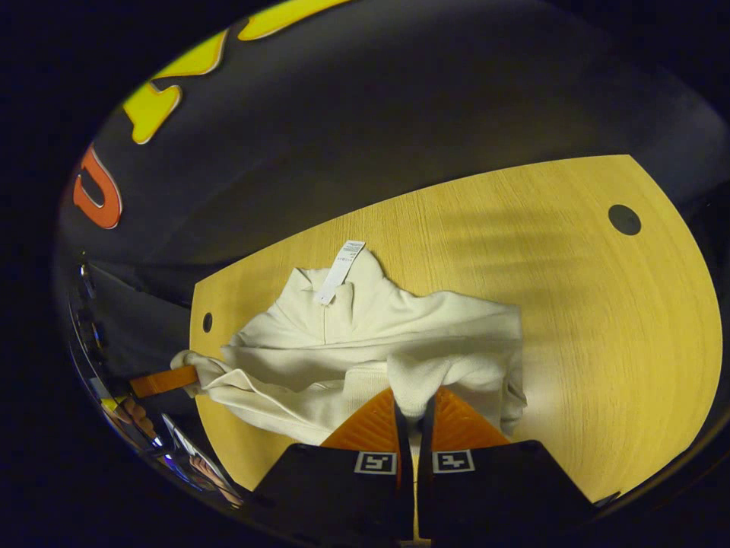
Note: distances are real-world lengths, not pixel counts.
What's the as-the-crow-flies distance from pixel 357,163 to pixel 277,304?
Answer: approx 270 mm
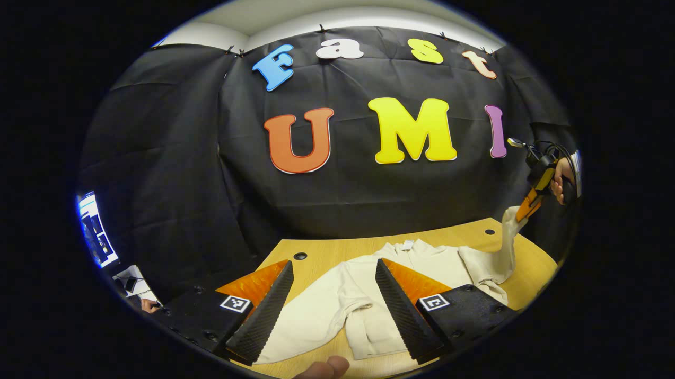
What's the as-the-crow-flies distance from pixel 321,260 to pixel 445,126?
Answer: approx 745 mm
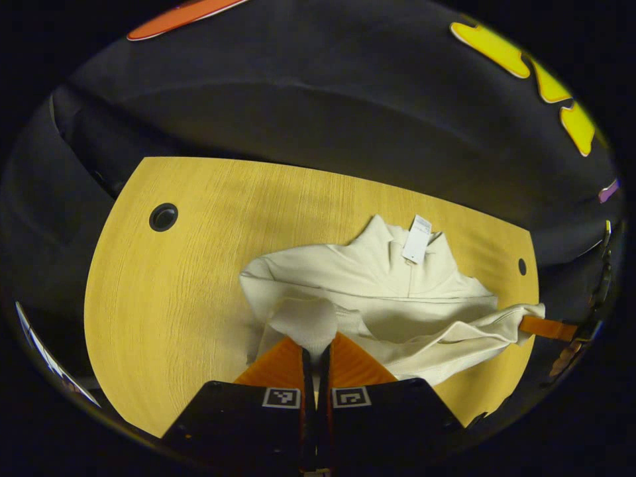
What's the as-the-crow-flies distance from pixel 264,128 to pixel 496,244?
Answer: approx 542 mm
